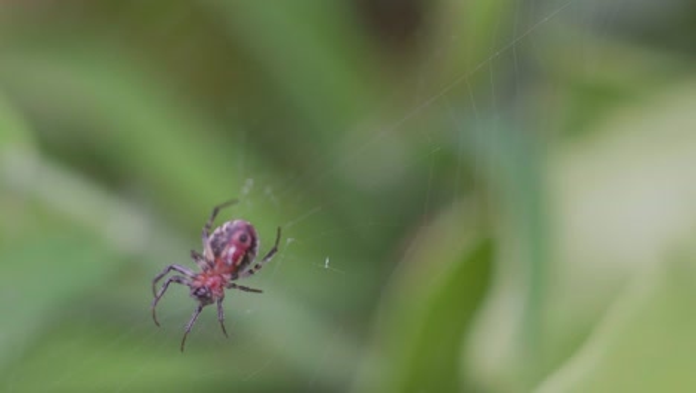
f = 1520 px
Camera-to-spider at (217, 267) range? 5.4 in
Any idea how far pixel (522, 148) is from the spider at (217, 267)? 1.2 in
Distance, pixel (382, 54) to pixel (635, 104)? 1.3 in
Depth estimate for pixel (388, 213), please. 6.2 in
Can you tell how far pixel (635, 104) is from the camera? 5.8 in
Depth reading at pixel (522, 148)? 5.4 in
